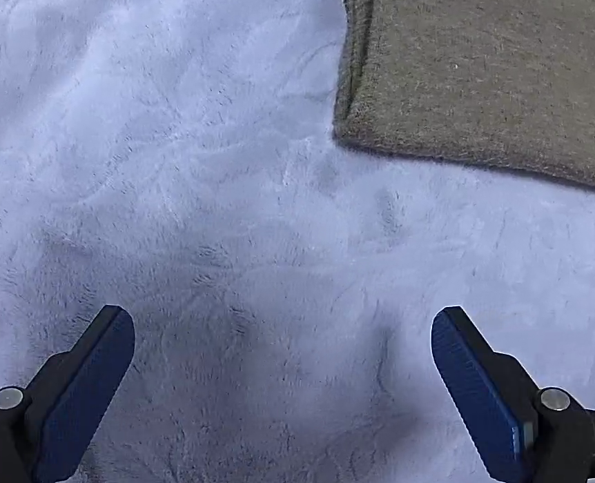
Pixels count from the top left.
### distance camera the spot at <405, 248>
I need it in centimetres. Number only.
16.0

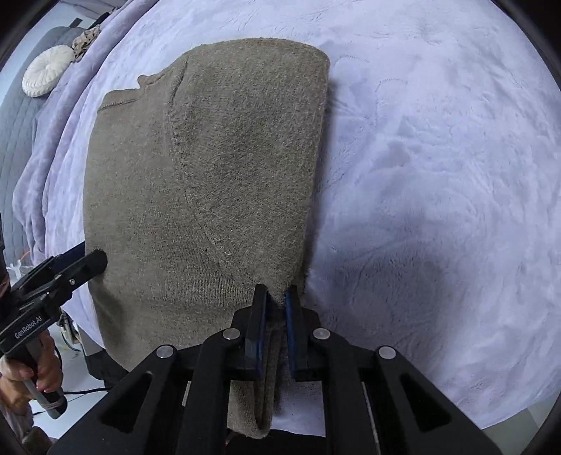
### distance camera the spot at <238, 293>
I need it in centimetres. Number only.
11.4

